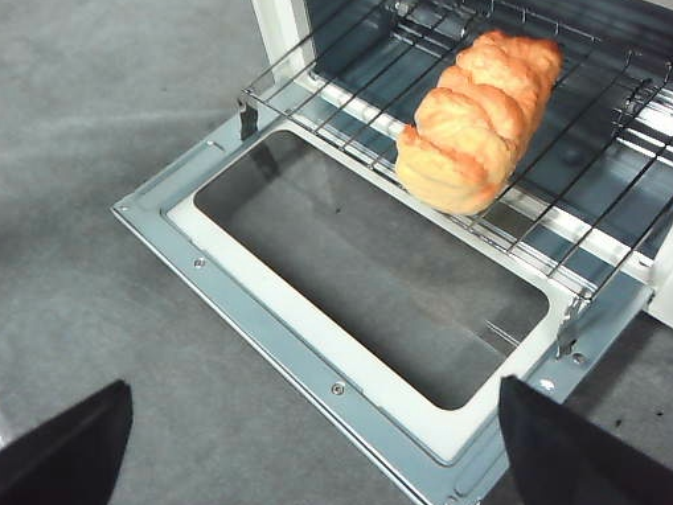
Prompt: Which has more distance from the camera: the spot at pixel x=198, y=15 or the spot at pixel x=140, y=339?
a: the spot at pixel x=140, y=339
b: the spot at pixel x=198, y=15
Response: b

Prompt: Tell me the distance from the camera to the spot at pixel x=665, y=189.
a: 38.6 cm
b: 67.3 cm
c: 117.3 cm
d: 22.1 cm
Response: a

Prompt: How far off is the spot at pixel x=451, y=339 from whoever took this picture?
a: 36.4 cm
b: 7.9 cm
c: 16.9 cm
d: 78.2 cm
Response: a

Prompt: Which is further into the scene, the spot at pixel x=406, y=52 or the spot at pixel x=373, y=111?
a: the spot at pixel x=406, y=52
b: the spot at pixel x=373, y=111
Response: a

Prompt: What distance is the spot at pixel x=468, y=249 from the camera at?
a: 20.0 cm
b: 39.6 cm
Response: b

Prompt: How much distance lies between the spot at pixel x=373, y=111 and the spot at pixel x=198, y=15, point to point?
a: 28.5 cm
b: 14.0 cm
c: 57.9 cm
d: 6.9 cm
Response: a

